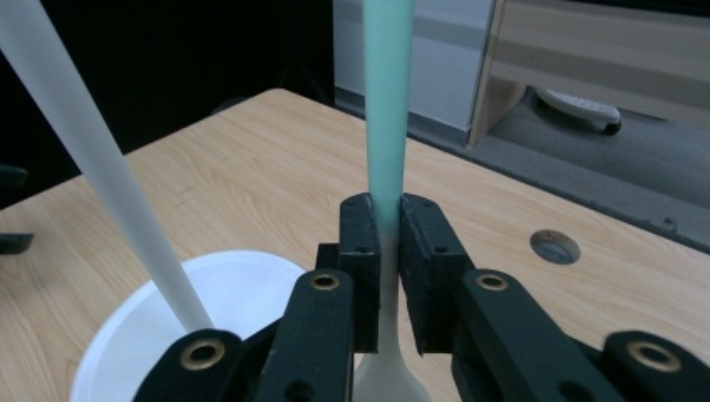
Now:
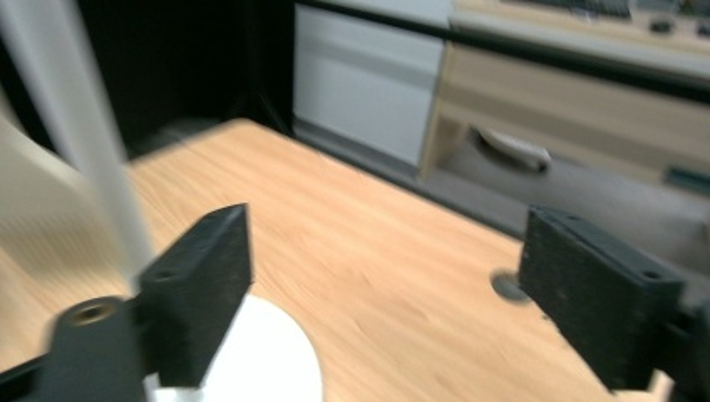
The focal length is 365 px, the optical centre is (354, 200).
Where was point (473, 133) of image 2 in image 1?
[529, 94]
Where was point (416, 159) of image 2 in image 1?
[465, 126]
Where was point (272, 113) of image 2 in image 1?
[316, 88]
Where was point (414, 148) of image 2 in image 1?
[463, 114]
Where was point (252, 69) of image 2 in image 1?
[292, 42]
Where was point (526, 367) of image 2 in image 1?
[566, 331]
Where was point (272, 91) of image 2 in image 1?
[313, 63]
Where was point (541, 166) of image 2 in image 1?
[610, 127]
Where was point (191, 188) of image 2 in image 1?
[223, 154]
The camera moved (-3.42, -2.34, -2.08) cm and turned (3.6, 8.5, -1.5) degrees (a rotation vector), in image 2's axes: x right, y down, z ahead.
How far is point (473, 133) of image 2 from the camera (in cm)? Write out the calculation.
In image 1: (529, 94)
Lens distortion: small
With the camera's turn undone = (529, 94) rotated by (-3.6, -8.5, 1.5) degrees = (467, 127)
Disparity in x = 467 − 473 = -6 px, too small to triangulate
Estimated depth ≈ 210.2 cm
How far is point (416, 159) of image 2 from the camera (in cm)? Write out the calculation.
In image 1: (465, 126)
Lens distortion: small
With the camera's turn undone = (465, 126) rotated by (-3.6, -8.5, 1.5) degrees = (409, 154)
Disparity in x = 409 − 416 = -7 px, too small to triangulate
Estimated depth ≈ 163.6 cm
